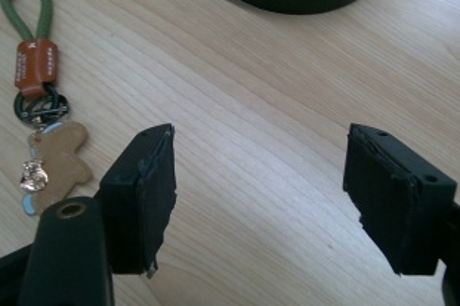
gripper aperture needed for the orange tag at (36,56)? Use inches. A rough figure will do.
1 in
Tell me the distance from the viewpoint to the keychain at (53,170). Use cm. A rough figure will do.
19 cm
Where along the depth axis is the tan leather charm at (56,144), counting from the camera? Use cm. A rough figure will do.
19 cm
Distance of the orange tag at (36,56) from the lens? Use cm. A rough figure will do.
20 cm
